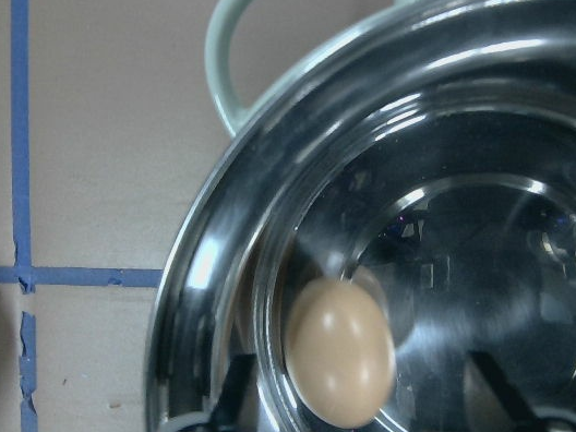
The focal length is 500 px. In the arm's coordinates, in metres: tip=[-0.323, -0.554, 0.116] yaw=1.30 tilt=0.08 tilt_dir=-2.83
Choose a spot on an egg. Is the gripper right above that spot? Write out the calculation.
Egg: at (337, 342)
Where the gripper would land: (356, 346)
Offset right in the picture: about -0.007 m
Offset up in the picture: about 0.001 m
Picture right, in the arm's axes = (cos(yaw), sin(yaw)) = (cos(1.30), sin(1.30)) = (0.267, 0.964)
Picture up, in the arm's axes = (-sin(yaw), cos(yaw)) = (-0.964, 0.267)
Move = offset right * picture right + offset up * picture up = -0.007 * (0.267, 0.964) + 0.001 * (-0.964, 0.267) = (-0.003, -0.006) m
New position = tip + move = (-0.323, -0.554) + (-0.003, -0.006) = (-0.326, -0.560) m
Distance to move = sqrt((-0.003)^2 + (-0.006)^2) = 0.007 m
Lined up (within 0.02 m)? 0.007 < 0.02, so yes
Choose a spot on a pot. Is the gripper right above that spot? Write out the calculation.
Pot: at (464, 151)
Where the gripper would land: (356, 346)
Offset right in the picture: about 0.047 m
Offset up in the picture: about 0.075 m
Picture right, in the arm's axes = (cos(yaw), sin(yaw)) = (cos(1.30), sin(1.30)) = (0.267, 0.964)
Picture up, in the arm's axes = (-sin(yaw), cos(yaw)) = (-0.964, 0.267)
Move = offset right * picture right + offset up * picture up = 0.047 * (0.267, 0.964) + 0.075 * (-0.964, 0.267) = (-0.060, 0.065) m
New position = tip + move = (-0.323, -0.554) + (-0.060, 0.065) = (-0.383, -0.489) m
Distance to move = sqrt((-0.060)^2 + 0.065^2) = 0.088 m
Lined up (within 0.02 m)? 0.088 >= 0.02, so no
